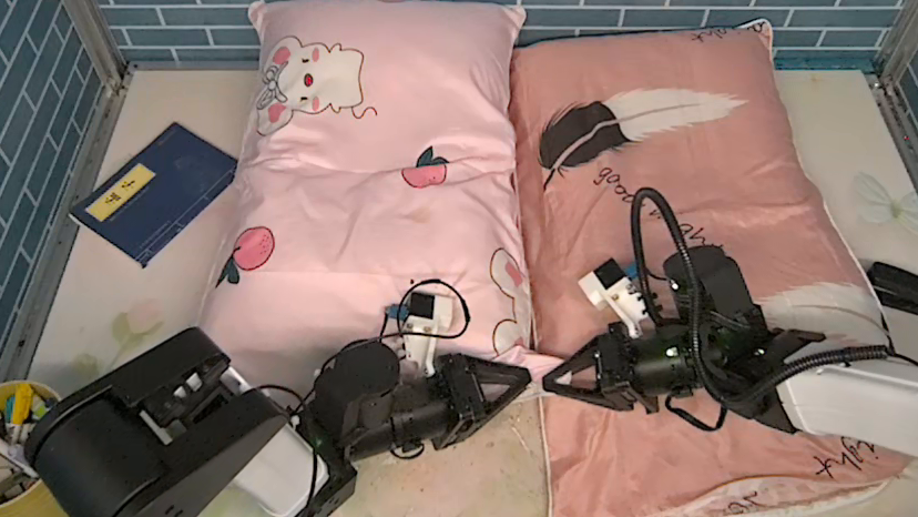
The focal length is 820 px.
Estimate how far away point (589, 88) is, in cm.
110.3
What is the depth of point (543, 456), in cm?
86.1
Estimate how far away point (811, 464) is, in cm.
85.6
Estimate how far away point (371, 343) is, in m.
0.719
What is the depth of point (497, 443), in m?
0.881
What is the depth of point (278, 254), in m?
0.870
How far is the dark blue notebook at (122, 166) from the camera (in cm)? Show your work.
Real size ≈ 17.5 cm
Endpoints: (70, 211), (173, 121)
Size in pixels = √((173 - 70)² + (211 - 121)²) = 137 px
Distance from the camera = focal length × real size / size in pixels = 820 × 17.5 / 137 = 104.7 cm
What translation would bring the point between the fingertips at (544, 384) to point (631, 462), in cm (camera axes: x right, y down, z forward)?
9.1, 8.6, 1.7
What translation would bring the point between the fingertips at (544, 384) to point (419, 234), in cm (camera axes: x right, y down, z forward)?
-13.3, -14.3, 7.9
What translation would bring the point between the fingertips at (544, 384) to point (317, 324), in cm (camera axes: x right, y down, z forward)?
-23.3, -5.9, 0.9
